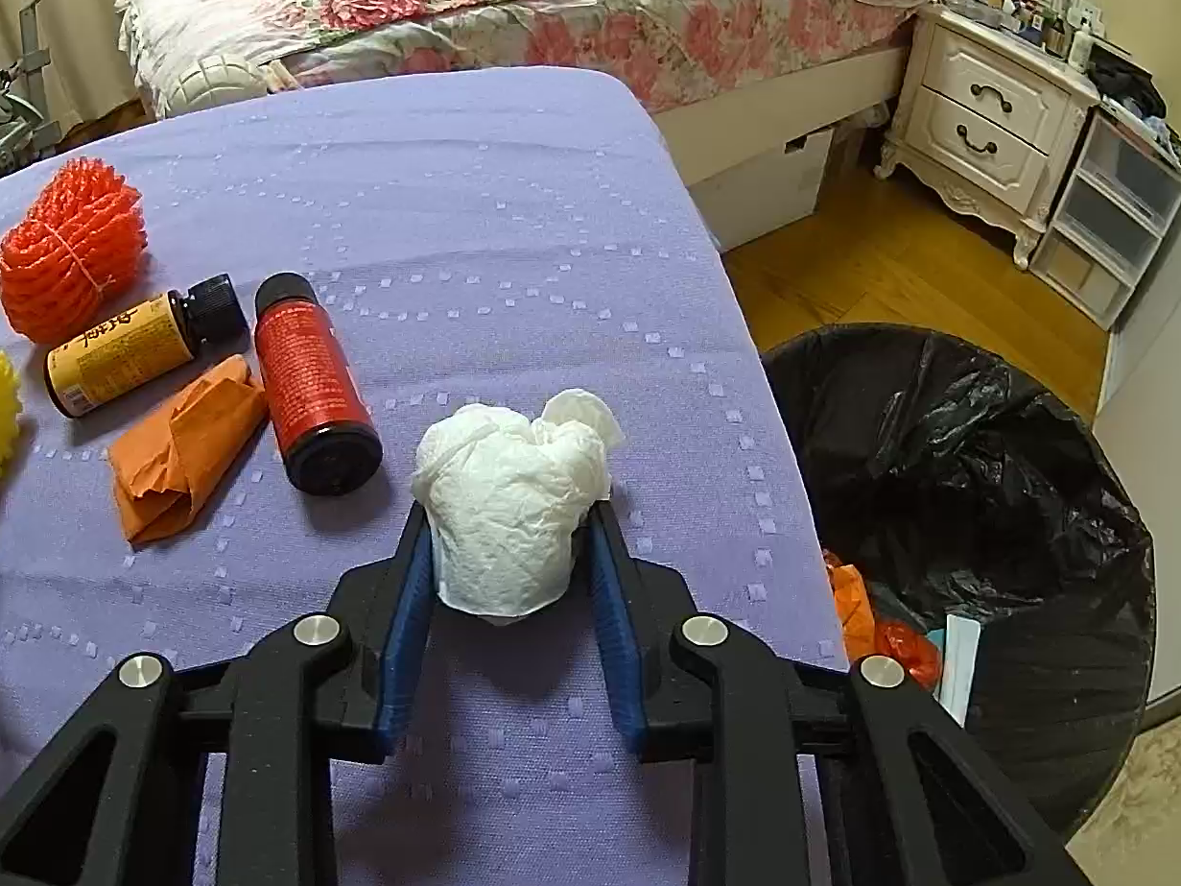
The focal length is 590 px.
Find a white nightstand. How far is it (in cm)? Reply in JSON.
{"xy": [993, 130], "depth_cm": 104.5}
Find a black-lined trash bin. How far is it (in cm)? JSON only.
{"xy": [983, 504], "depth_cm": 23.5}
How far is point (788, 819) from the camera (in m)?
0.043
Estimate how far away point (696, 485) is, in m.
0.134
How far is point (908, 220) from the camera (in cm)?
129.4
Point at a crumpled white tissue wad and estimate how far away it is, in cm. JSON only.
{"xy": [513, 504], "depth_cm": 10.5}
